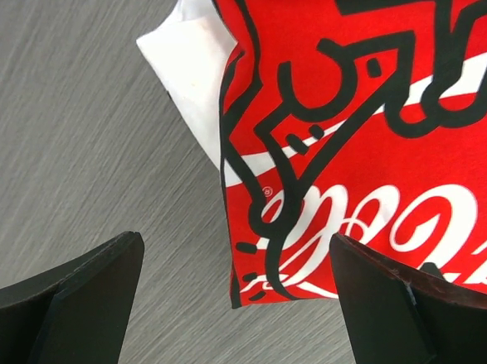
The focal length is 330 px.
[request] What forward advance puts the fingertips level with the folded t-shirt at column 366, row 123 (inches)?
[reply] 1.9
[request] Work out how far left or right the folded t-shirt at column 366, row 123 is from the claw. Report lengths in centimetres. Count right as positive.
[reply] 6.5
